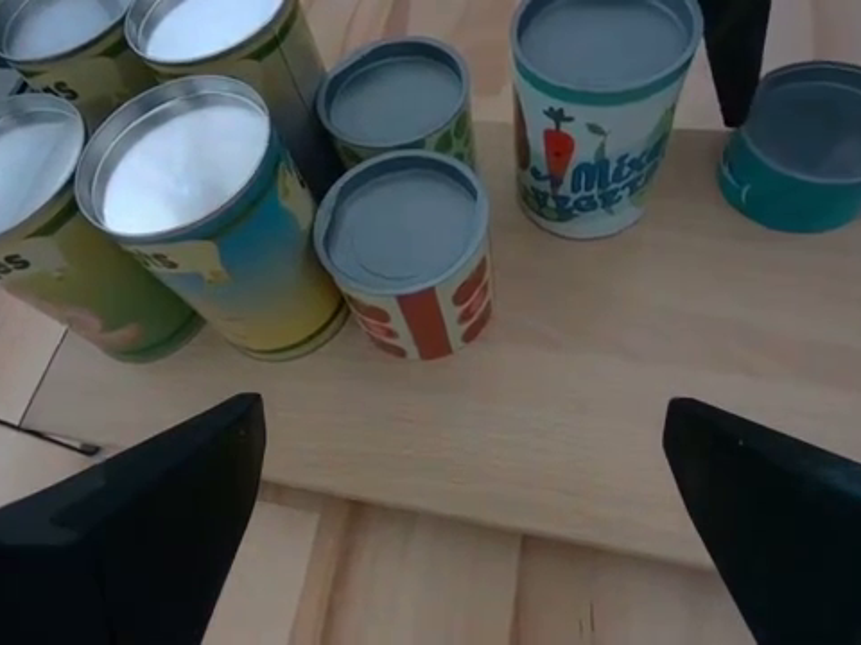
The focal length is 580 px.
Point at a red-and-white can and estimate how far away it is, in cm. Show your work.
Location: (402, 255)
Endpoints: (400, 151), (405, 357)
Size in pixels = √((405 − 400)² + (357 − 151)²) = 206 px
True size ≈ 8.1 cm
Depth = focal length × true size / size in pixels = 580 × 8.1 / 206 = 22.8 cm
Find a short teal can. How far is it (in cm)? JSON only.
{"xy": [817, 146], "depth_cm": 23.1}
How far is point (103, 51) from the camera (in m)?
0.22
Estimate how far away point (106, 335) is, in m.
0.24
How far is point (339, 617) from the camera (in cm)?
24.4
